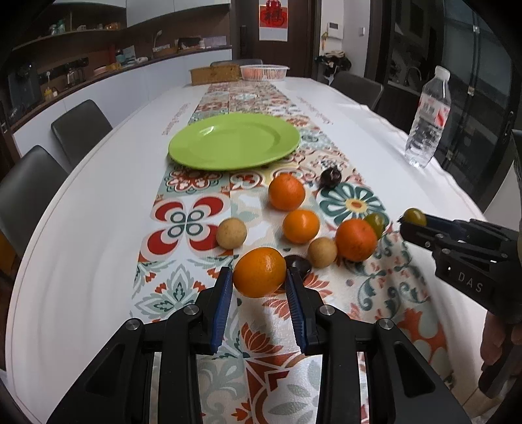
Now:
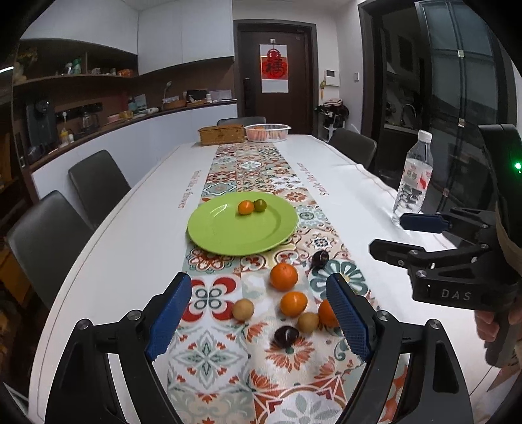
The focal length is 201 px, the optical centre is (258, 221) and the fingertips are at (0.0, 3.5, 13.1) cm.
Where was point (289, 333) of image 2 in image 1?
[297, 266]
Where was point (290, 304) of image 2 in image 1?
[297, 226]
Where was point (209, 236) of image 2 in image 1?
[192, 153]
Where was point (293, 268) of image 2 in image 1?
[298, 181]
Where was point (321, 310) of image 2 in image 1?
[340, 236]
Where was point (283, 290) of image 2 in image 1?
[285, 209]
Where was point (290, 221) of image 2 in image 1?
[291, 138]
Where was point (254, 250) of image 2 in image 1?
[248, 164]
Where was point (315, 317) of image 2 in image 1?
[333, 245]
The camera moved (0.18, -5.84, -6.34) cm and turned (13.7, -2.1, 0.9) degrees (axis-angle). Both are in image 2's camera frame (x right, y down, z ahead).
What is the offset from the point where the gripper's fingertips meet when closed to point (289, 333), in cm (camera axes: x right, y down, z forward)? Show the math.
Same point in image 1: (297, 266)
Lens distortion: too large to triangulate
Estimated depth: about 19.9 cm
Right of the camera: about 3.5 cm
Down from the camera: about 12.6 cm
From the fingertips = (right, down, depth) - fingertips = (3.5, 12.6, 19.9) - (0.0, 3.5, 13.1) = (3.5, 9.1, 6.8) cm
Between the fingers? no
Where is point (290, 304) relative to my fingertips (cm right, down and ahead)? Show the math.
Same point in image 1: (297, 226)
Lens distortion: too large to triangulate
Estimated depth: about 22.9 cm
Right of the camera: about 3.9 cm
Down from the camera: about 10.2 cm
From the fingertips = (right, down, depth) - fingertips = (3.9, 10.2, 22.9) - (0.0, 3.5, 13.1) = (3.9, 6.7, 9.8) cm
Between the fingers? no
